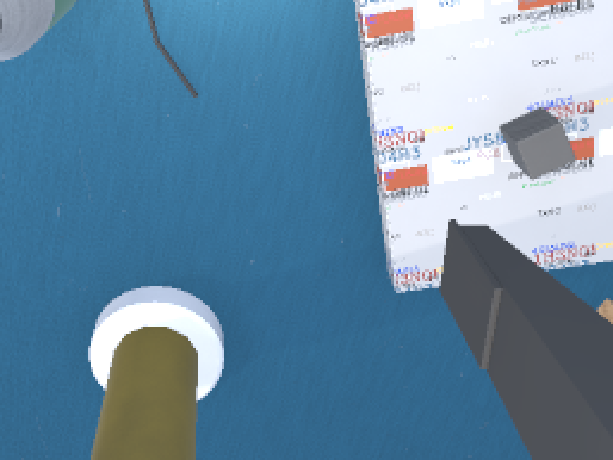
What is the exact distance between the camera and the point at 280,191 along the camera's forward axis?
0.427m

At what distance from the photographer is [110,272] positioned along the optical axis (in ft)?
1.455

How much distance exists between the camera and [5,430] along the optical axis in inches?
19.75

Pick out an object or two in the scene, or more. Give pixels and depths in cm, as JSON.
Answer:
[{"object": "book", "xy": [504, 56], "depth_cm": 37.8}, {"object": "cube", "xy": [537, 144], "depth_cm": 37.9}]

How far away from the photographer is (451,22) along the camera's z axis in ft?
1.194

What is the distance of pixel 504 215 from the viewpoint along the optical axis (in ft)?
1.414
